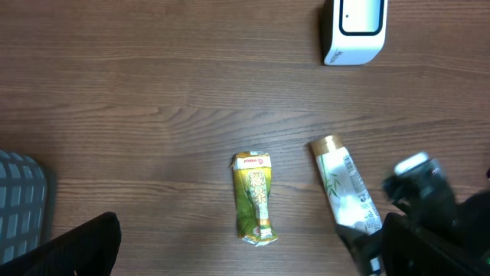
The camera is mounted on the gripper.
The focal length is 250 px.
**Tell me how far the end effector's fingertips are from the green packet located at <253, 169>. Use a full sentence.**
The distance from the fingertips to the green packet located at <253, 169> is 10.9 inches.

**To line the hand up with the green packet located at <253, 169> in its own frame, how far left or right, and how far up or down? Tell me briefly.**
Go 0.4 inches right and 5.2 inches down.

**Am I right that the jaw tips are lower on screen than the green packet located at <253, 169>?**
Yes.

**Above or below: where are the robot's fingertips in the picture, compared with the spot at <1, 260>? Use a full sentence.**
In the picture, the robot's fingertips are above the spot at <1, 260>.

